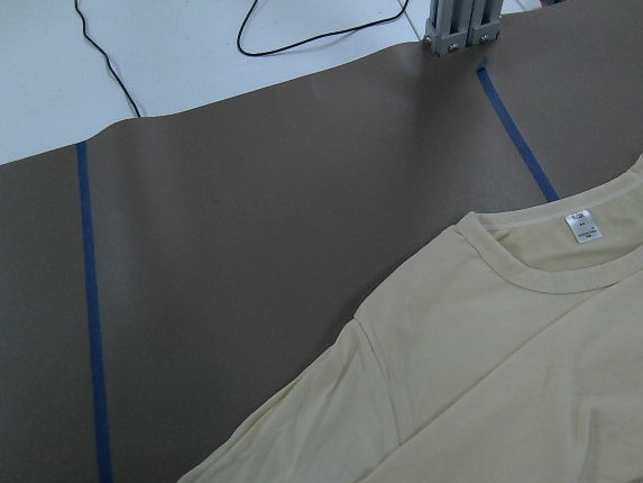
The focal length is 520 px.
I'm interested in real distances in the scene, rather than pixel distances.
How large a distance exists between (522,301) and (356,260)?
13.3cm

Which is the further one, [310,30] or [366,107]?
[310,30]

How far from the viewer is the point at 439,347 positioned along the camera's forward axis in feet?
1.28

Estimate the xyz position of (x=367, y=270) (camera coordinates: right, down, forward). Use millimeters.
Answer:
(38, 23, 425)

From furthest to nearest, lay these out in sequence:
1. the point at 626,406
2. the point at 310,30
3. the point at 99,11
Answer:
the point at 99,11 → the point at 310,30 → the point at 626,406

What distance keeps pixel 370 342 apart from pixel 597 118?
29.1cm

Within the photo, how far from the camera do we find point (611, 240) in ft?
1.35

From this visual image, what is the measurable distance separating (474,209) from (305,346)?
18.2 cm

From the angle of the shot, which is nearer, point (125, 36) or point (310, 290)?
point (310, 290)

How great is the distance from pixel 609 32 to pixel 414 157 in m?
0.24

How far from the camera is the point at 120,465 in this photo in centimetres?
37.7

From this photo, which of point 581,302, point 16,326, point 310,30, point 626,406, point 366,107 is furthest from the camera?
point 310,30

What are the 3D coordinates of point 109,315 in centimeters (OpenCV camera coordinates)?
(-17.6, 6.1, 43.3)

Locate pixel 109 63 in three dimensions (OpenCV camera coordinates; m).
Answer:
(-0.296, -0.248, 0.725)

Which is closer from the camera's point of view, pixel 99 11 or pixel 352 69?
pixel 352 69

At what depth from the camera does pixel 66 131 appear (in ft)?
2.21

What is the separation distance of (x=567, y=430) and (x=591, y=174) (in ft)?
0.71

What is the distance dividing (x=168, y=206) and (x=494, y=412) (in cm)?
32.2

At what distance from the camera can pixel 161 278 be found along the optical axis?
1.454 feet

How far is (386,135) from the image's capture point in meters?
0.48

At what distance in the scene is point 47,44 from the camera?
2.486 ft

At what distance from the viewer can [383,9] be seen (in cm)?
71.4

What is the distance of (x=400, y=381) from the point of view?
0.38m
